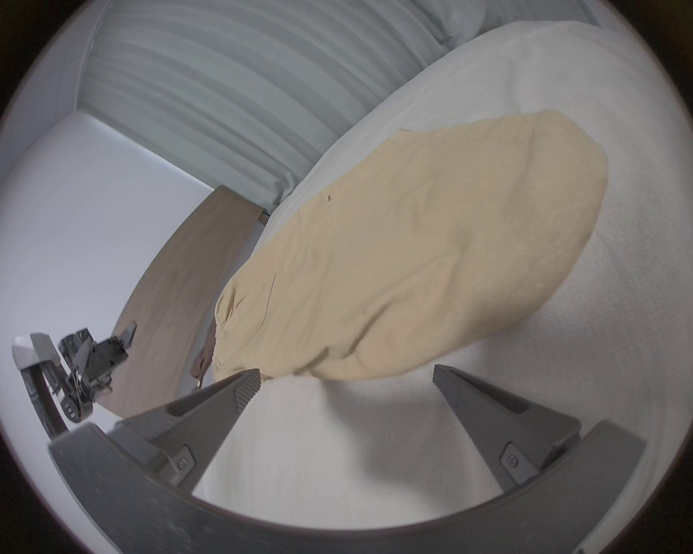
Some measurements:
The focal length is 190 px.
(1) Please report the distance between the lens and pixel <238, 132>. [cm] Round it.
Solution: 86cm.
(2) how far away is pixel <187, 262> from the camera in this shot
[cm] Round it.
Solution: 83cm.
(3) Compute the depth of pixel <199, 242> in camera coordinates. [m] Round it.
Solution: 0.92m.
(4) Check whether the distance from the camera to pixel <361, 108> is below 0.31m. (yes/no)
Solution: No.
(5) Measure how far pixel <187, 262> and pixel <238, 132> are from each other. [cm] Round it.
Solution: 83cm.
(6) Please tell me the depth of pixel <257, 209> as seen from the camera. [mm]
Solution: 1276mm.
